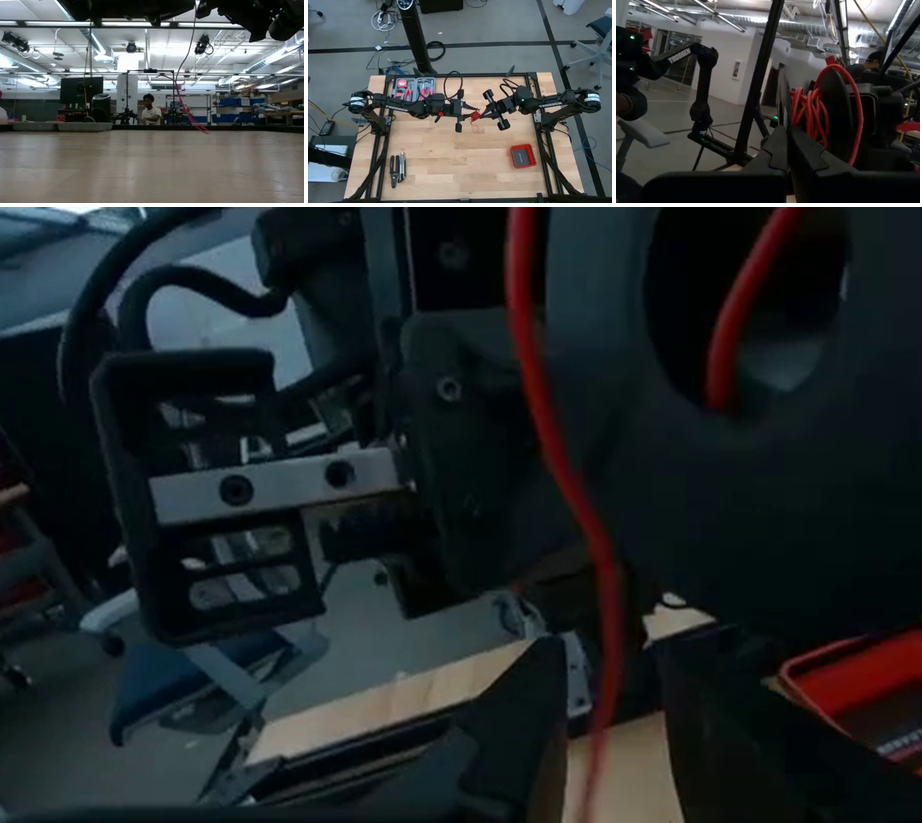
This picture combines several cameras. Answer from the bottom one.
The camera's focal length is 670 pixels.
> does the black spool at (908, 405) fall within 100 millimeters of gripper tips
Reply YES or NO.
YES
